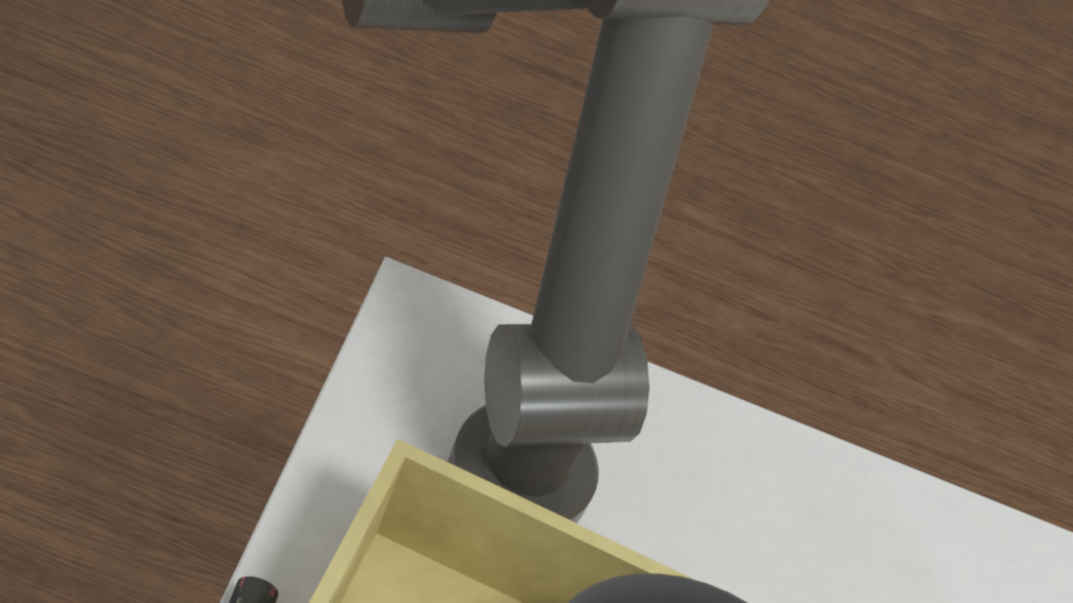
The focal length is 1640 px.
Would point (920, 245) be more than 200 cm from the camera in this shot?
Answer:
Yes.
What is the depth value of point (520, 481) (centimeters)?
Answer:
132 cm.
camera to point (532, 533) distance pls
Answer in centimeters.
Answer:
124 cm.
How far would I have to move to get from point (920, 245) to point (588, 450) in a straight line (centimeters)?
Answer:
174 cm.
